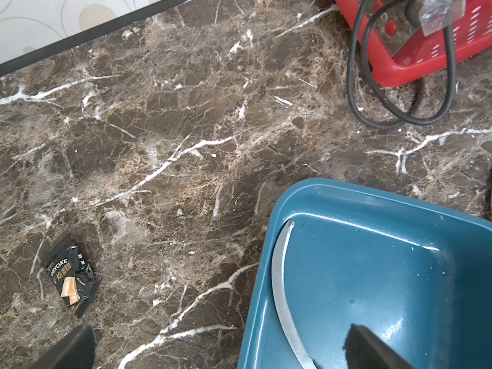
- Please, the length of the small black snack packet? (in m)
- 0.078 meters
